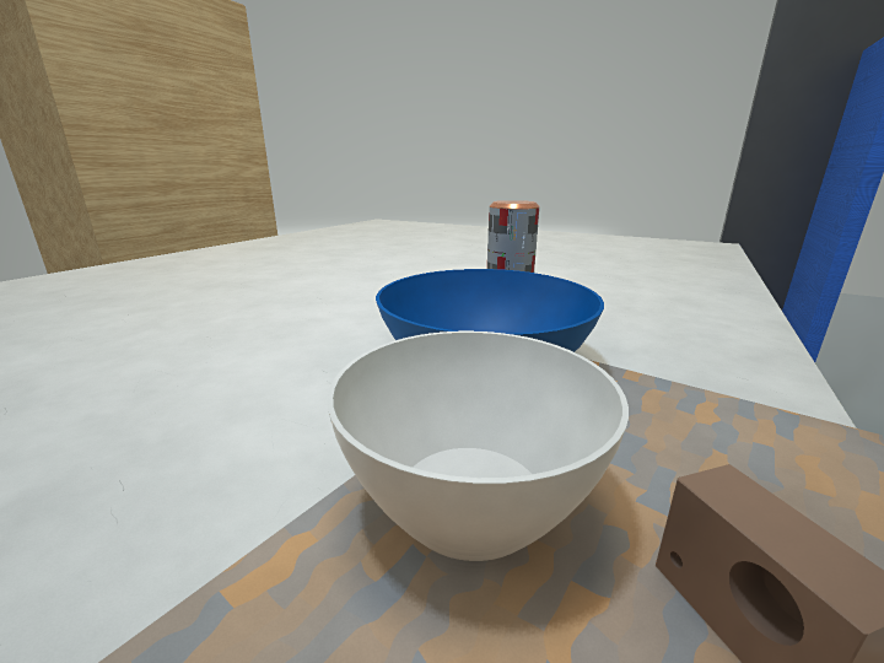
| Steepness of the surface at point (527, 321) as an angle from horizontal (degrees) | 48 degrees |
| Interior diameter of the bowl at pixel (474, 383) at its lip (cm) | 13.2 cm |
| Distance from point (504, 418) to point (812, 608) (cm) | 15.5 cm |
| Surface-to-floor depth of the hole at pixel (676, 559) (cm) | 0.4 cm |
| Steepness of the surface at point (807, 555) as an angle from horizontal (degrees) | 0 degrees |
